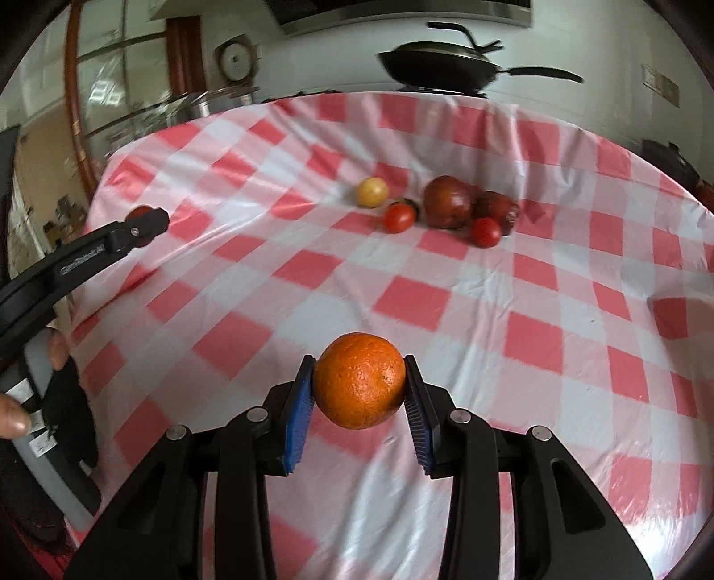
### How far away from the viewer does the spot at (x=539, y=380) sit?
166 mm.

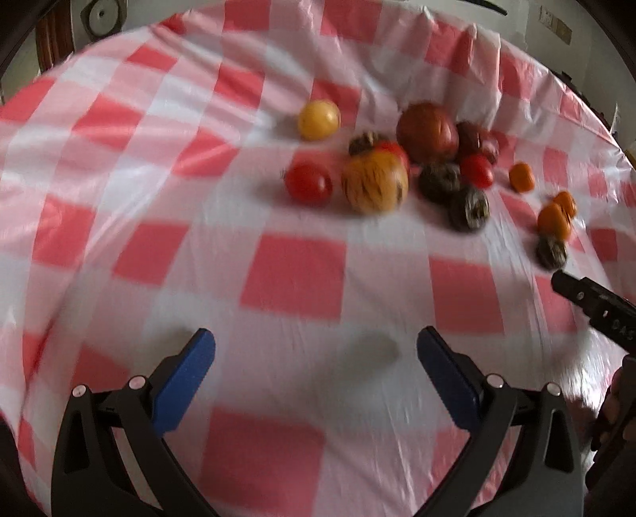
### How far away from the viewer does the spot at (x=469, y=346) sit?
119 mm.

